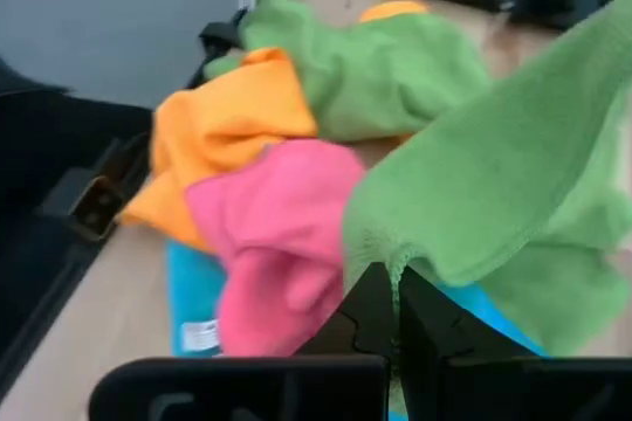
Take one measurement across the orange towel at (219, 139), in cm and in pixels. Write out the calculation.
Real span ≈ 19.6 cm
Opposite edges: (144, 222), (290, 63)
Span in pixels = √((290 - 144)² + (222 - 63)²) = 216 px
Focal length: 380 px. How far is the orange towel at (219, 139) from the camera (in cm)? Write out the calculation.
Depth = focal length × real span / span in pixels = 380 × 19.6 / 216 = 34.5 cm
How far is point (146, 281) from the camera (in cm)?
31.6
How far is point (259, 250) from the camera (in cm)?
25.4
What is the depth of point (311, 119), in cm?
36.1
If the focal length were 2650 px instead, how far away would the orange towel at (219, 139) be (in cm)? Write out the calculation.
Depth = focal length × real span / span in pixels = 2650 × 19.6 / 216 = 240.5 cm
